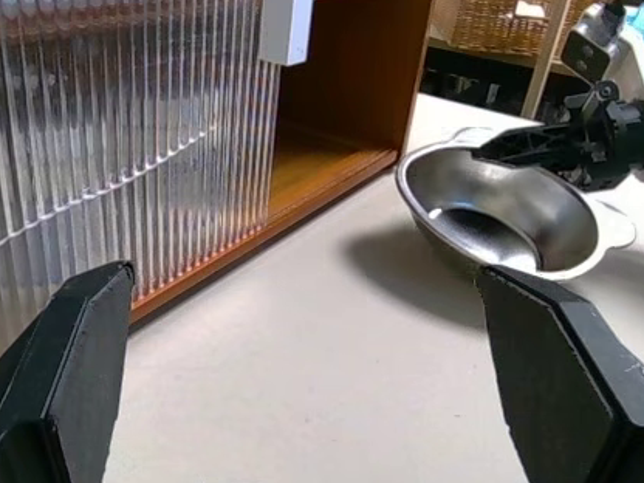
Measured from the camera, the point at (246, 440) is 26.8 cm away.
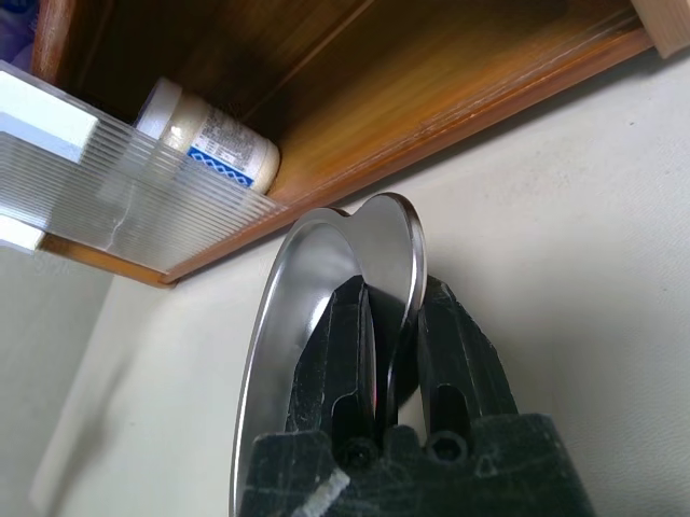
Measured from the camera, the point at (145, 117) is 24.4 cm away.
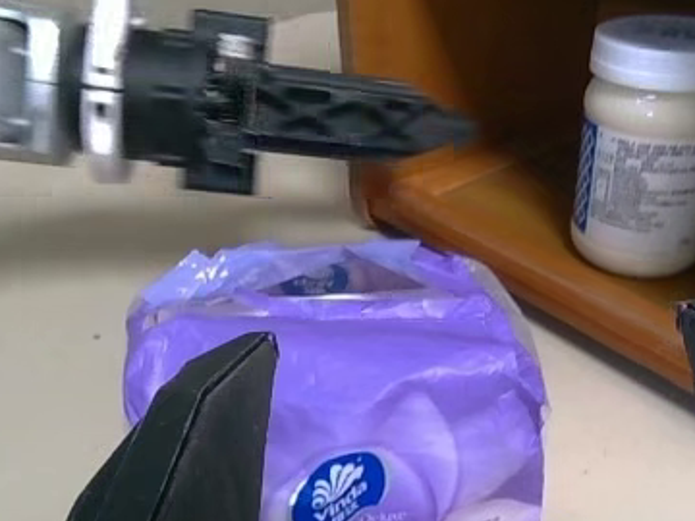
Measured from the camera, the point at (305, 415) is 16.2 cm away.
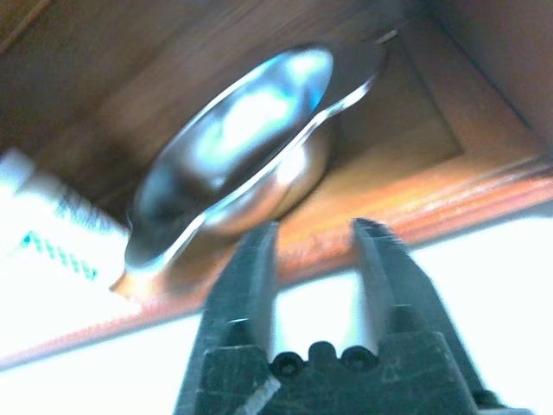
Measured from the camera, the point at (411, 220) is 11.9 cm away.
